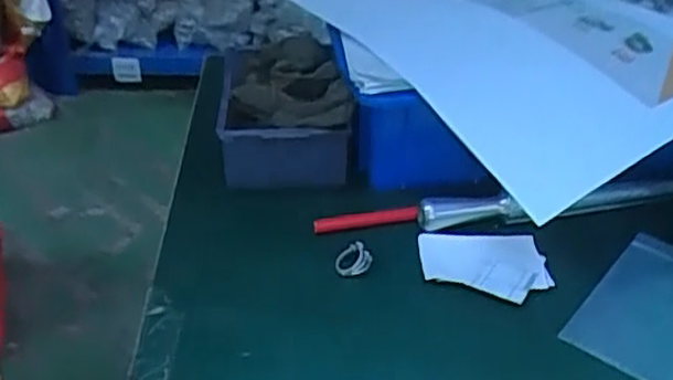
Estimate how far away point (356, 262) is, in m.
0.463
